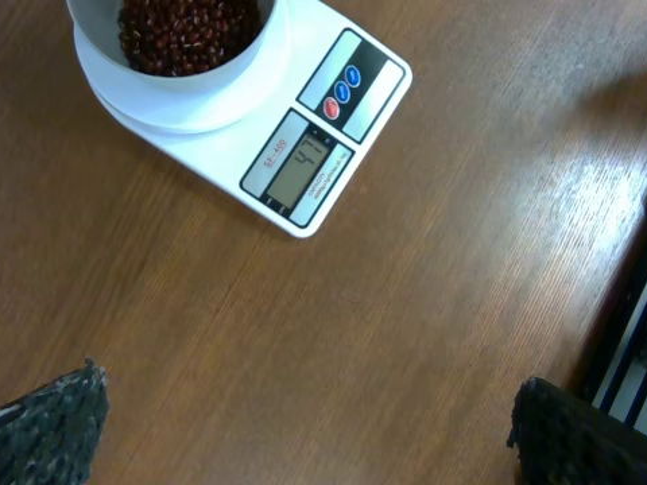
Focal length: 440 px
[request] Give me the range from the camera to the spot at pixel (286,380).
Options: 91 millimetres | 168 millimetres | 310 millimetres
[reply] 310 millimetres
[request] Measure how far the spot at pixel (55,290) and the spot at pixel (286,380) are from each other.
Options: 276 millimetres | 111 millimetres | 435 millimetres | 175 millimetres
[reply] 175 millimetres
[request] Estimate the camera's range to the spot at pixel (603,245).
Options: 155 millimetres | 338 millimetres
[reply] 338 millimetres
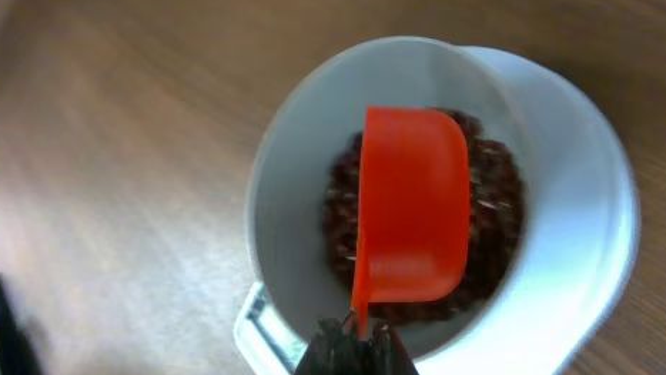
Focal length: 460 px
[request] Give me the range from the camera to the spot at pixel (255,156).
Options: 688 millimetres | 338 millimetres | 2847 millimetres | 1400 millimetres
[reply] 338 millimetres
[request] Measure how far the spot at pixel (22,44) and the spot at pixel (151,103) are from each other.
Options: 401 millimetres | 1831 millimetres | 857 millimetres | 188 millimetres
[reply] 401 millimetres
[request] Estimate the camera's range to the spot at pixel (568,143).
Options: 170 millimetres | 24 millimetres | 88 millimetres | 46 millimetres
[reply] 170 millimetres
